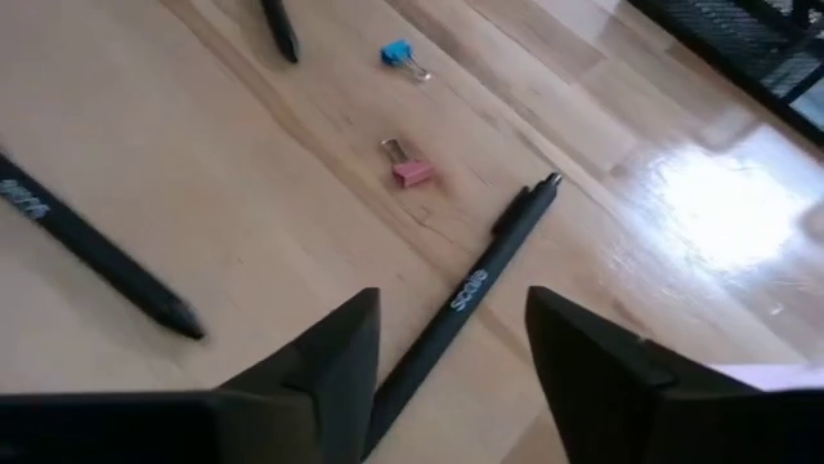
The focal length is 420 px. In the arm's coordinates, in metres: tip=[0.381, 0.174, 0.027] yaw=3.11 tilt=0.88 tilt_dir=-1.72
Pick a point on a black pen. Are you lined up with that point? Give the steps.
Black pen: at (23, 192)
Where the gripper would land if lowered straight down: (437, 339)
Error right in the image ≈ -0.136 m
Error up in the image ≈ 0.040 m
Image right, in the arm's axes = (cos(yaw), sin(yaw)) = (cos(3.11), sin(3.11)) = (-1.000, 0.032)
Image up, in the arm's axes = (-sin(yaw), cos(yaw)) = (-0.032, -1.000)
Move = error right × image right + error up × image up = -0.136 × (-1.000, 0.032) + 0.040 × (-0.032, -1.000) = (0.135, -0.044) m
Target = tip + move = (0.381, 0.174) + (0.135, -0.044) = (0.516, 0.130) m
Length of the move = √(0.135² + (-0.044)²) = 0.142 m
Lined up (within 0.02 m)? 0.142 ≥ 0.02, so no
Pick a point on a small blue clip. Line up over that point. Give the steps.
Small blue clip: at (395, 53)
Where the gripper would land if lowered straight down: (437, 339)
Error right in the image ≈ -0.018 m
Error up in the image ≈ 0.139 m
Image right, in the arm's axes = (cos(yaw), sin(yaw)) = (cos(3.11), sin(3.11)) = (-1.000, 0.032)
Image up, in the arm's axes = (-sin(yaw), cos(yaw)) = (-0.032, -1.000)
Move = error right × image right + error up × image up = -0.018 × (-1.000, 0.032) + 0.139 × (-0.032, -1.000) = (0.014, -0.140) m
Target = tip + move = (0.381, 0.174) + (0.014, -0.140) = (0.395, 0.034) m
Length of the move = √(0.014² + (-0.140)²) = 0.141 m
Already lined up (within 0.02 m)? 0.141 ≥ 0.02, so no
